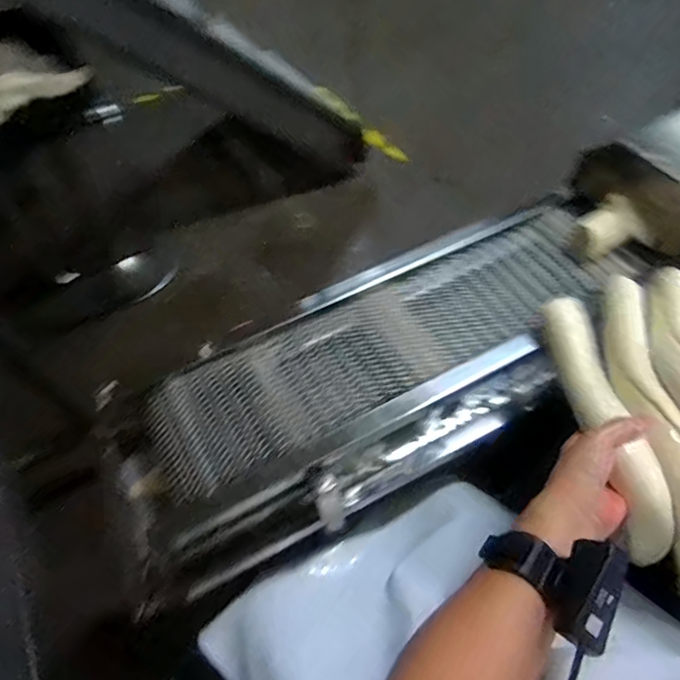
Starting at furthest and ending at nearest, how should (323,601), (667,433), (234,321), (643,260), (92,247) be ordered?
(234,321), (92,247), (643,260), (323,601), (667,433)

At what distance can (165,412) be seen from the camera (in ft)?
1.994

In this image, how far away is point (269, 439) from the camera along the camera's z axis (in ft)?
1.933

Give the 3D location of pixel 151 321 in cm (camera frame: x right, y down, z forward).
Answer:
(-65.0, -6.4, 179.7)

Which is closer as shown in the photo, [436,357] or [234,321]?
[436,357]

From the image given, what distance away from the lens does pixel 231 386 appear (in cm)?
63.4

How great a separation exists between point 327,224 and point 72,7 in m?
1.010

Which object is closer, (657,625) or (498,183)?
(657,625)

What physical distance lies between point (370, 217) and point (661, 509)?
1.673 metres

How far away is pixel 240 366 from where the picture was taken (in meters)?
0.654

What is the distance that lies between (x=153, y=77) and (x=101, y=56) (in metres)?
0.148

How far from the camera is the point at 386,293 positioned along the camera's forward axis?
0.703 meters

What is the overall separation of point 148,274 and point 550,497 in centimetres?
161.5

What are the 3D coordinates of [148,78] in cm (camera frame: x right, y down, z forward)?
(-57.6, -78.8, 157.3)

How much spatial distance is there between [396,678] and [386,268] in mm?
515

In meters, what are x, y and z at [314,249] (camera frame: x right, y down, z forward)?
(-0.098, -0.350, 2.014)

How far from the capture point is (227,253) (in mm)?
1879

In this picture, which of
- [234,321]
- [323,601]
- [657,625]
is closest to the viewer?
[657,625]

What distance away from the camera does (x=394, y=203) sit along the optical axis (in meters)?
2.056

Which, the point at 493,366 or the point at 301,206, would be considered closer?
the point at 493,366

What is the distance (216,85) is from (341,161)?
1.721ft

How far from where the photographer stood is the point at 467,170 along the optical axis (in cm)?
210.7

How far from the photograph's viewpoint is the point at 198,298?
6.173ft
